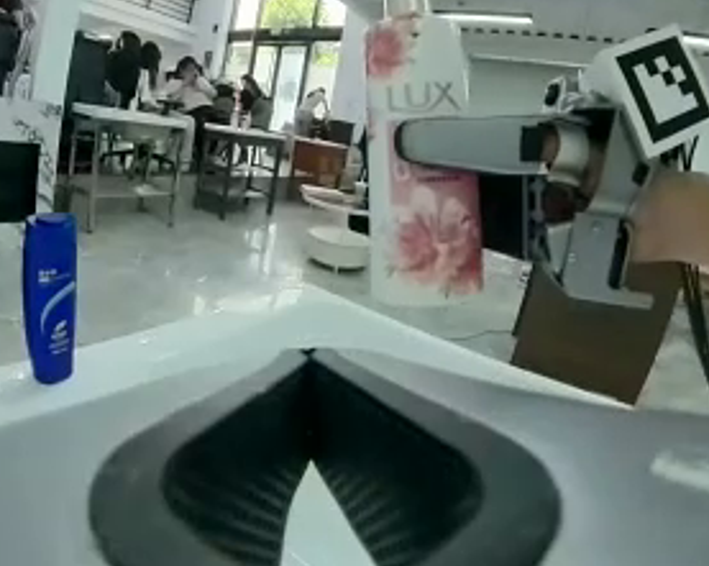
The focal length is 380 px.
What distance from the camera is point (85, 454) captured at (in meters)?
0.314

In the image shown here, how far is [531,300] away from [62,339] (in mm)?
1345

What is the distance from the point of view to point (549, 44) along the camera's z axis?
436.1 cm

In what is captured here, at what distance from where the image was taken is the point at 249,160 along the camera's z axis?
351.9 centimetres

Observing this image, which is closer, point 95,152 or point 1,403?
point 1,403

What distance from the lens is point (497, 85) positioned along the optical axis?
4873 millimetres

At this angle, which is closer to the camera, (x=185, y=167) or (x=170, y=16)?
(x=185, y=167)

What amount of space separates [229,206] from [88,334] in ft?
7.728

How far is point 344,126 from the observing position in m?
4.609

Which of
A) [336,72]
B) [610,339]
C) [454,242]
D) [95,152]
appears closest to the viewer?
[454,242]

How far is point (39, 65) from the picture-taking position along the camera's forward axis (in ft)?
5.009

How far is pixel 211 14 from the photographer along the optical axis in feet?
14.496

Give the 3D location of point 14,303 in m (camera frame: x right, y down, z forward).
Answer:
(-1.351, 0.174, 1.252)

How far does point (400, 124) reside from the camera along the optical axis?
213 millimetres

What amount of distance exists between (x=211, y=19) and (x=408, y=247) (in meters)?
6.012

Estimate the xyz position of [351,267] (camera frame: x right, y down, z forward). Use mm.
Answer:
(-15, -97, 2544)

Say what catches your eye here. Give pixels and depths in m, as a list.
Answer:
- bottle (428,180): 0.227 m

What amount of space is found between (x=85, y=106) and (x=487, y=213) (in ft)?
8.864
